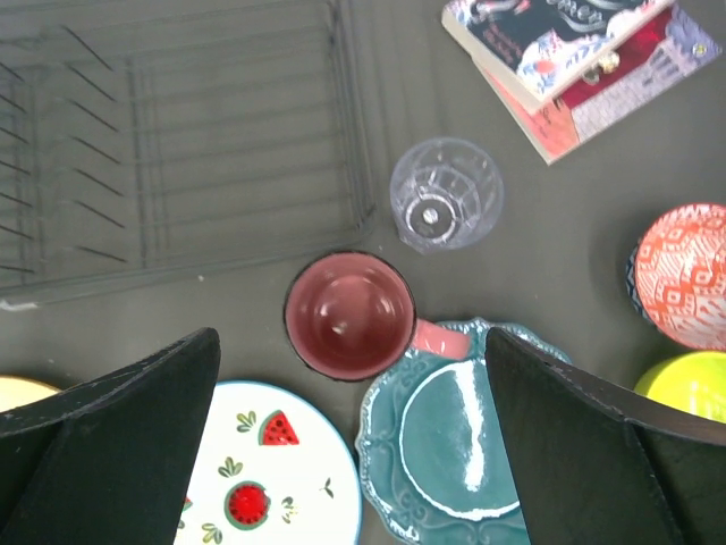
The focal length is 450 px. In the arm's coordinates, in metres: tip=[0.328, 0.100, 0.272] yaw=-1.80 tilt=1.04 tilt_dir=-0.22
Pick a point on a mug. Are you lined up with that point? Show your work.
Mug: at (352, 323)
Where the gripper would land, going straight down: (359, 344)
Error right in the picture ~ -0.006 m
Error up in the picture ~ 0.015 m
Picture right, in the arm's axes = (cos(yaw), sin(yaw)) = (cos(-1.80), sin(-1.80)) = (-0.227, -0.974)
Picture up, in the arm's axes = (-sin(yaw), cos(yaw)) = (0.974, -0.227)
Move = error right * picture right + error up * picture up = -0.006 * (-0.227, -0.974) + 0.015 * (0.974, -0.227) = (0.016, 0.002) m
New position = tip + move = (0.328, 0.100) + (0.016, 0.002) = (0.344, 0.102) m
Length of the move = sqrt(0.016**2 + 0.002**2) = 0.016 m
Lined up (within 0.02 m)? 0.016 < 0.02, so yes
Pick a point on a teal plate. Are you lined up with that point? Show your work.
Teal plate: at (437, 481)
Where the gripper would land, going straight down: (359, 344)
Error right in the picture ~ 0.065 m
Error up in the picture ~ -0.115 m
Picture right, in the arm's axes = (cos(yaw), sin(yaw)) = (cos(-1.80), sin(-1.80)) = (-0.227, -0.974)
Picture up, in the arm's axes = (-sin(yaw), cos(yaw)) = (0.974, -0.227)
Move = error right * picture right + error up * picture up = 0.065 * (-0.227, -0.974) + (-0.115) * (0.974, -0.227) = (-0.127, -0.037) m
New position = tip + move = (0.328, 0.100) + (-0.127, -0.037) = (0.201, 0.063) m
Length of the move = sqrt((-0.127)**2 + (-0.037)**2) = 0.132 m
Lined up (within 0.02 m)? 0.132 >= 0.02, so no
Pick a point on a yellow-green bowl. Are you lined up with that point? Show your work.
Yellow-green bowl: at (686, 383)
Where the gripper would land, going straight down: (359, 344)
Error right in the picture ~ 0.271 m
Error up in the picture ~ -0.031 m
Picture right, in the arm's axes = (cos(yaw), sin(yaw)) = (cos(-1.80), sin(-1.80)) = (-0.227, -0.974)
Picture up, in the arm's axes = (-sin(yaw), cos(yaw)) = (0.974, -0.227)
Move = error right * picture right + error up * picture up = 0.271 * (-0.227, -0.974) + (-0.031) * (0.974, -0.227) = (-0.092, -0.257) m
New position = tip + move = (0.328, 0.100) + (-0.092, -0.257) = (0.236, -0.157) m
Length of the move = sqrt((-0.092)**2 + (-0.257)**2) = 0.273 m
Lined up (within 0.02 m)? 0.273 >= 0.02, so no
